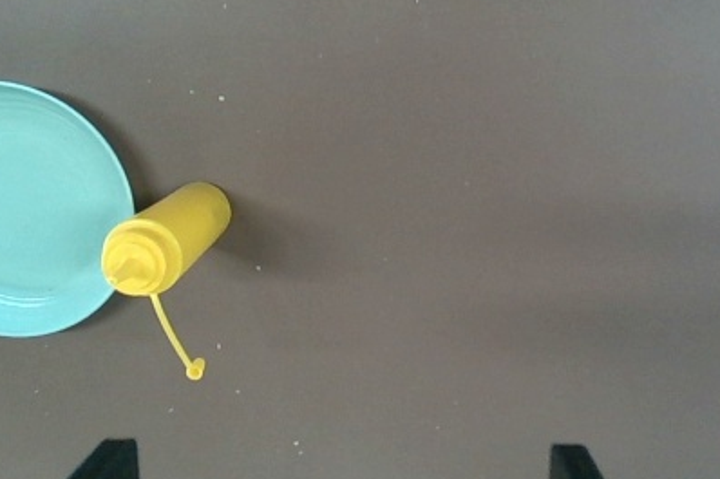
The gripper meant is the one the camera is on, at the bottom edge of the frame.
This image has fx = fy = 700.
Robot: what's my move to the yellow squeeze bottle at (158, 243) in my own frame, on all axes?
5.0 inches left / 0.4 inches up / 9.7 inches forward.
